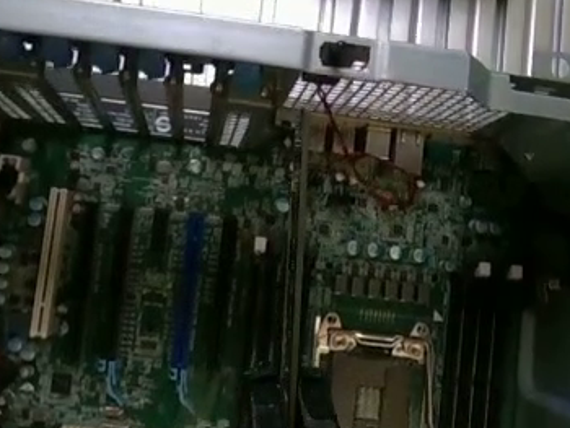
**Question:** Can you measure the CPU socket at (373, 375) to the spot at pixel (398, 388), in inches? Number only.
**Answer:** 0.7

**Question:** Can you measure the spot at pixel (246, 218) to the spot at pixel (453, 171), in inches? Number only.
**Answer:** 5.3

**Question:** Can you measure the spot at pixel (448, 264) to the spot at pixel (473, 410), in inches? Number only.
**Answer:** 3.6

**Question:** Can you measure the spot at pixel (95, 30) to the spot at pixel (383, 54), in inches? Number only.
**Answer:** 4.4

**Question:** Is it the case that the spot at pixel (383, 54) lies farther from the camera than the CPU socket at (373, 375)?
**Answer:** No

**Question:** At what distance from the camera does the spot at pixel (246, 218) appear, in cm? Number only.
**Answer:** 39.0

